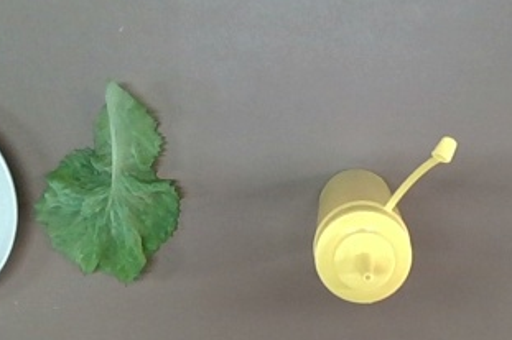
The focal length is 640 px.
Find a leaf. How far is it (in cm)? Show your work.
Position in the image: (109, 212)
Endpoints: (73, 260), (159, 131)
Apparent span = sqrt((159 - 73)^2 + (260 - 131)^2) = 155 px
Real span ≈ 14.1 cm
Depth = focal length * real span / apparent span = 640 * 14.1 / 155 = 58.2 cm
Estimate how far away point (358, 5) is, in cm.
52.5
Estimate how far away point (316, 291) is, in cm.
58.1
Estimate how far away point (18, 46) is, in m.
0.540
